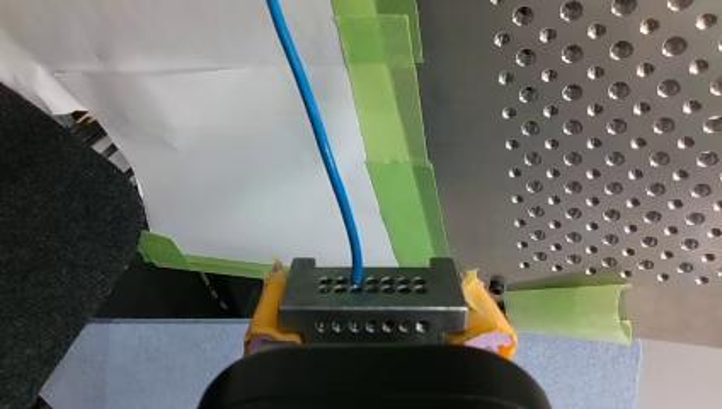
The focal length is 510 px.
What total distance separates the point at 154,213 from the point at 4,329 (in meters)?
0.15

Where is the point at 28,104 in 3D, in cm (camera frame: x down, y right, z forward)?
(-9.6, -28.3, 43.3)

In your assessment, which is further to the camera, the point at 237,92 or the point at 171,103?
the point at 171,103

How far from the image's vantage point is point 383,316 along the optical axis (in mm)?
110

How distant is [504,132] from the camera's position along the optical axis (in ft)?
0.90

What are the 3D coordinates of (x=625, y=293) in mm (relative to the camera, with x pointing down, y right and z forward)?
(48, 169, 332)

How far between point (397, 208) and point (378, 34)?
125 mm

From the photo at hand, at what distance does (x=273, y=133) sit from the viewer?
1.124 ft

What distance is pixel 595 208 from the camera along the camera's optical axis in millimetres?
291

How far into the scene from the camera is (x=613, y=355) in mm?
393

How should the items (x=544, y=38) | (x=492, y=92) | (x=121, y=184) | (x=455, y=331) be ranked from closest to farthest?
(x=455, y=331) → (x=544, y=38) → (x=492, y=92) → (x=121, y=184)

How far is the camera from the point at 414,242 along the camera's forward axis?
0.37 m

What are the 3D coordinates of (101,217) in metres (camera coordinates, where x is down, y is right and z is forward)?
(-0.001, -0.232, 0.457)

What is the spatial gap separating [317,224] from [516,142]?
0.17 meters

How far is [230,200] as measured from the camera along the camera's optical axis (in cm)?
41.9

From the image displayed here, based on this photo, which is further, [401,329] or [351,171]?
[351,171]

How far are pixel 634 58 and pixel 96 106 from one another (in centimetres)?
38.9

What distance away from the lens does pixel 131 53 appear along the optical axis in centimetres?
35.2

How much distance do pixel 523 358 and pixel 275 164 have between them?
0.25 m

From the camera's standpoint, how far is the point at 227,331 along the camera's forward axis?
1.536ft

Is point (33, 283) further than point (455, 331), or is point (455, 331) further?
point (33, 283)

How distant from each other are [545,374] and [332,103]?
283 millimetres

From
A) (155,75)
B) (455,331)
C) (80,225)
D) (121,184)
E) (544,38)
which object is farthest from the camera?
(121,184)
